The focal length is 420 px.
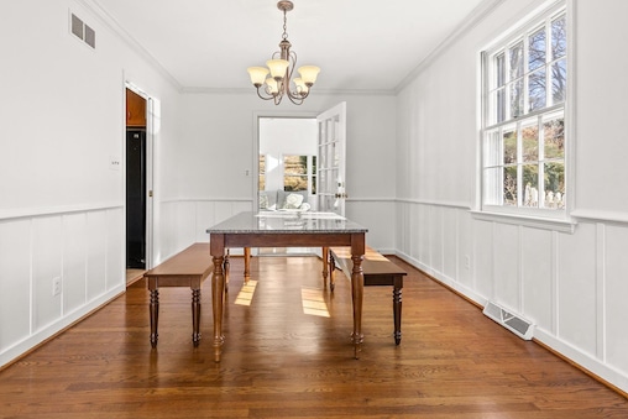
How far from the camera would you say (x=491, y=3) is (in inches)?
127

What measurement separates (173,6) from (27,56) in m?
1.29

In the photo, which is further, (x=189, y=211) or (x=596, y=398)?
(x=189, y=211)

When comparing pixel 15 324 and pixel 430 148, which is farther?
pixel 430 148

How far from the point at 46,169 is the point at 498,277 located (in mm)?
3312

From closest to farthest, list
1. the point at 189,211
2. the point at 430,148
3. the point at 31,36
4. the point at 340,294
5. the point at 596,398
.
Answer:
the point at 596,398 < the point at 31,36 < the point at 340,294 < the point at 430,148 < the point at 189,211

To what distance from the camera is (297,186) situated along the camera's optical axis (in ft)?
33.4

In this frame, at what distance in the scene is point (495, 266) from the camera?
3332 mm

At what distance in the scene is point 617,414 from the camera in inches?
75.6

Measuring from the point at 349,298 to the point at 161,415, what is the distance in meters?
2.22

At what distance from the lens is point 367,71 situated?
522 cm

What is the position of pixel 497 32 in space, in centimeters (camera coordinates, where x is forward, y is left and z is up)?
(321, -140, 135)

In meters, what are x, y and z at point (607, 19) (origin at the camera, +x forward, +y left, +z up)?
(2.14, -1.48, 0.96)

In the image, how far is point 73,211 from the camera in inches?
117

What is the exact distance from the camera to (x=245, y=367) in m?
2.34

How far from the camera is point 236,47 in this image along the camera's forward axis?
4.29 meters

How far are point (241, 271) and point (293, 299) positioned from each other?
1480mm

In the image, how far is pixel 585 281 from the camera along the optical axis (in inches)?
92.1

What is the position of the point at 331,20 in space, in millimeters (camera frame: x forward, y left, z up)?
(3619, -155, 1664)

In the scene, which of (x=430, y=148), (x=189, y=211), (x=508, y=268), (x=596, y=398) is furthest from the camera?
(x=189, y=211)

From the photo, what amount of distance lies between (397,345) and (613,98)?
180 cm

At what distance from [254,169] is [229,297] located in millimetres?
2682

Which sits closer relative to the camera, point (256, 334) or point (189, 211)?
point (256, 334)
